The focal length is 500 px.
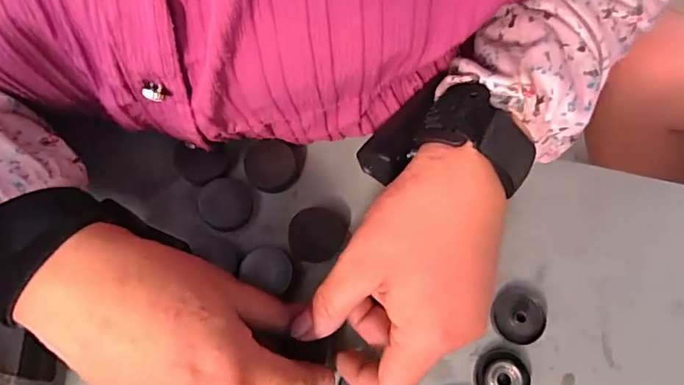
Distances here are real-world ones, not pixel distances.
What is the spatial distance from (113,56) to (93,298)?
0.102 m

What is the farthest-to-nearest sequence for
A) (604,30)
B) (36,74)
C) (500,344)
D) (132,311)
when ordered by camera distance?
(500,344) → (604,30) → (36,74) → (132,311)

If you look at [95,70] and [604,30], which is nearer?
[95,70]

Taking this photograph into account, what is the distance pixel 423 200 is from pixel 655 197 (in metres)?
0.193

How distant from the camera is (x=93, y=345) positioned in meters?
0.210

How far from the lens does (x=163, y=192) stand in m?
0.325

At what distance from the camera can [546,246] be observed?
12.89 inches

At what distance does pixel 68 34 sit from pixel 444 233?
188 mm

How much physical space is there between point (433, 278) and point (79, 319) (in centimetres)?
15.8

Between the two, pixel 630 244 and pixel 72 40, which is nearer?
pixel 72 40

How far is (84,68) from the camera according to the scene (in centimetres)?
22.4

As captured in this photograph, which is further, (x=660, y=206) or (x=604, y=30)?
(x=660, y=206)

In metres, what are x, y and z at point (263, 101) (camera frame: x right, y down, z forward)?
(-0.039, -0.045, 0.244)

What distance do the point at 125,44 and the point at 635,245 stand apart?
321mm

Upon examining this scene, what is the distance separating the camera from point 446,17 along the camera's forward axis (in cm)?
21.4

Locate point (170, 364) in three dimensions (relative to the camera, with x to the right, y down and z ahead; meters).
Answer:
(-0.072, 0.072, 0.206)

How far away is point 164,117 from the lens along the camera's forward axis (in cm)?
25.6

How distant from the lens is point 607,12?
0.830 ft

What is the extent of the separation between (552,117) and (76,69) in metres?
0.227

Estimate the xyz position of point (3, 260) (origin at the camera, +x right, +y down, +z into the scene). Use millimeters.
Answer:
(-140, 28, 204)

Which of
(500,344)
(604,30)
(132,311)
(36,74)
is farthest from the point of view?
(500,344)

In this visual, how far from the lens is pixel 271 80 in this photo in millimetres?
223

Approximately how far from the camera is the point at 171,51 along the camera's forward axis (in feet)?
0.671
